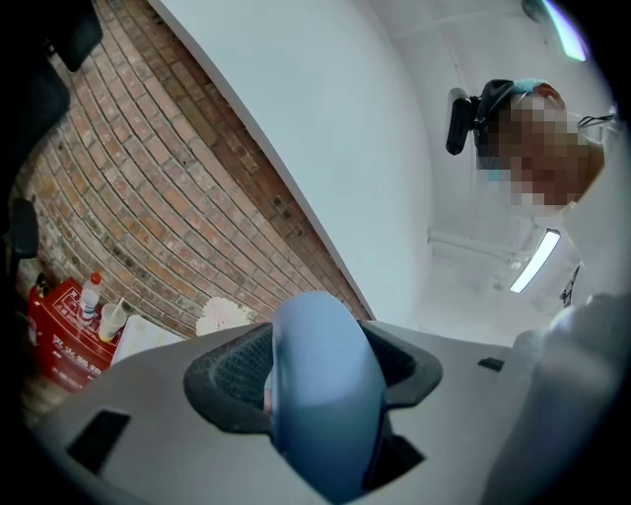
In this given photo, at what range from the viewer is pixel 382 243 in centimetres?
103.0

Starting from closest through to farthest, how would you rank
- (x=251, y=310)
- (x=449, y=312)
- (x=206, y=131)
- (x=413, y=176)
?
(x=206, y=131)
(x=251, y=310)
(x=413, y=176)
(x=449, y=312)

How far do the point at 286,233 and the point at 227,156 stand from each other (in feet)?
1.438

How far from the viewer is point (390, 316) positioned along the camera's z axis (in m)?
1.713

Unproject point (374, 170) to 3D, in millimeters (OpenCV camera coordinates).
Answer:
(340, -478, 776)

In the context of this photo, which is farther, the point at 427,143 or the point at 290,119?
the point at 427,143

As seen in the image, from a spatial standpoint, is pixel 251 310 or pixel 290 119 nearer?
pixel 290 119

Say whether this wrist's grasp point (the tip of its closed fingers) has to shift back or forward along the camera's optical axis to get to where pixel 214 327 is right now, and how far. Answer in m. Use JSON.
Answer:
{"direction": "forward", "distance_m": 0.155}

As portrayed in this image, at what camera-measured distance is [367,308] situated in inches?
50.30

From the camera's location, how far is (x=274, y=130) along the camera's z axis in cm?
42.4

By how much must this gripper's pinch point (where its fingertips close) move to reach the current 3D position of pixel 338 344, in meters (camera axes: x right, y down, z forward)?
(0.007, 0.009, -0.021)

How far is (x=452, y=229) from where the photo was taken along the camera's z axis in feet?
6.009

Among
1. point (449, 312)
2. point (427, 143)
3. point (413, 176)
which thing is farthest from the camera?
point (449, 312)

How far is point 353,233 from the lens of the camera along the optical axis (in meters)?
0.805

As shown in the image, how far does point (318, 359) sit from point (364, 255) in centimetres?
90.5

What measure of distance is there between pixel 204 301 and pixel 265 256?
359mm

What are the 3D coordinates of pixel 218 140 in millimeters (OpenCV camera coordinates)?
(-385, -439, 444)

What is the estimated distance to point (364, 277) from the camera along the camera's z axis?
100.2 cm

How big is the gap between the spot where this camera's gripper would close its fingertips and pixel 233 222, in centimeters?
61.3

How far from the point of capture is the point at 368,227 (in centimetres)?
87.5

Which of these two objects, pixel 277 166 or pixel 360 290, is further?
pixel 360 290

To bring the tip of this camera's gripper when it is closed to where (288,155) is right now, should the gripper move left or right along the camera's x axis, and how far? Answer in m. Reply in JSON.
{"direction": "left", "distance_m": 0.108}

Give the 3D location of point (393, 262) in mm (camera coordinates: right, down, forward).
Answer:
(710, 103, 1266)

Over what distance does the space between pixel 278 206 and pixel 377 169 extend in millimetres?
623

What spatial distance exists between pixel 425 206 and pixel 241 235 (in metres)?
1.930

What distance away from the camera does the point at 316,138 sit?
0.521 meters

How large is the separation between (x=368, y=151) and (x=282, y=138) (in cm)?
50.7
